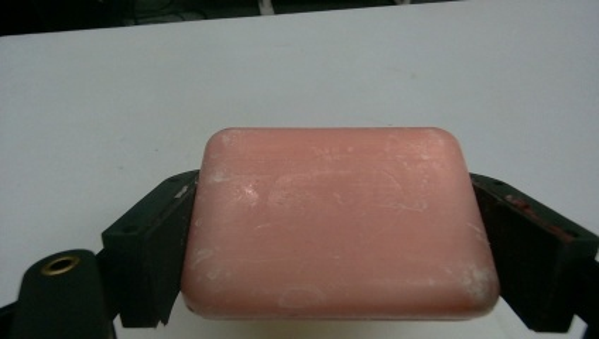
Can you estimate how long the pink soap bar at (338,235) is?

Probably 7.2cm.

